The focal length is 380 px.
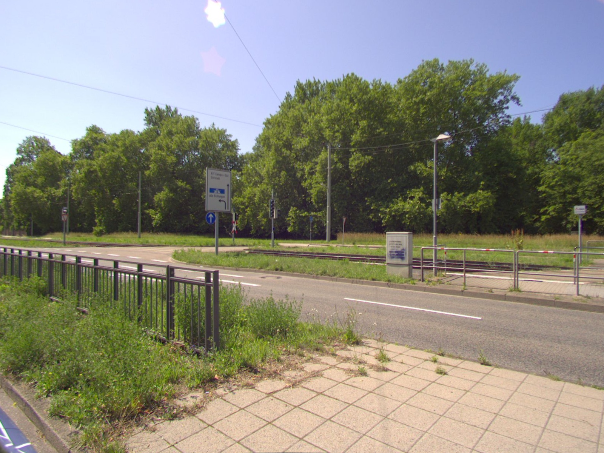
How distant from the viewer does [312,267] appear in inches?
572

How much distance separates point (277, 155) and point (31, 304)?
161ft

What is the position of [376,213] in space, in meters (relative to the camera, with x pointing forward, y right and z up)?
(45.74, 8.95, 1.59)

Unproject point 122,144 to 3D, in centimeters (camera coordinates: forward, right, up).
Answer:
(7314, -3531, 1561)

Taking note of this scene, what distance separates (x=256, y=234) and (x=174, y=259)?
50376 millimetres

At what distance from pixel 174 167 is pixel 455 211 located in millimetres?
52056

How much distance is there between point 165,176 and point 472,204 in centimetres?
5198

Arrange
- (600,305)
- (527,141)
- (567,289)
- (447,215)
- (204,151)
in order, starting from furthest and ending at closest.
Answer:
(204,151)
(527,141)
(447,215)
(567,289)
(600,305)

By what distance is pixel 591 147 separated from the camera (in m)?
43.3

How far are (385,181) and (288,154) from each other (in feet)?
49.1

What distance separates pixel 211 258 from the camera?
18.0m

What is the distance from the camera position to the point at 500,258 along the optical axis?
1898 centimetres

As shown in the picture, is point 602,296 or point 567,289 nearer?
point 602,296

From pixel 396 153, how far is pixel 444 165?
21.2ft

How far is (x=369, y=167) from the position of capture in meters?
49.4

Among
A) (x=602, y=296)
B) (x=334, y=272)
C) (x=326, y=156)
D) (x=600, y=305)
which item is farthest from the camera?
(x=326, y=156)

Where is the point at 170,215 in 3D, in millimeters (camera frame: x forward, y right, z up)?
(69047, -24375, 2025)

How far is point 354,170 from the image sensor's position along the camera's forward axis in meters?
45.1

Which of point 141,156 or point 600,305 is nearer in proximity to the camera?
point 600,305

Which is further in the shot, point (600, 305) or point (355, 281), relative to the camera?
point (355, 281)

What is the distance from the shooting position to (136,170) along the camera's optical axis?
74588mm

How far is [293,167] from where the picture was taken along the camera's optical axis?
56384mm

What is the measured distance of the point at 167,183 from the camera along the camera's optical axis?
68.8 meters
